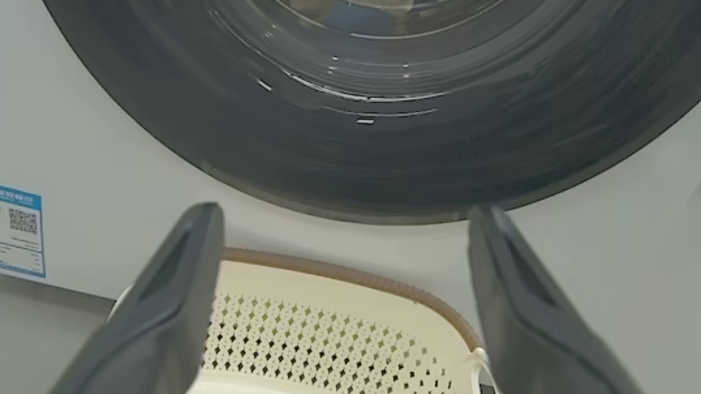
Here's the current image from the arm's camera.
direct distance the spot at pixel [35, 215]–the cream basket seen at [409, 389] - 0.372 m.
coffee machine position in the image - No coffee machine visible.
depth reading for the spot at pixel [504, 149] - 0.448 m.
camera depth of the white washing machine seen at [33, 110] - 0.494 m.
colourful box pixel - Colourful box not found.
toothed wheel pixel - Not in view.
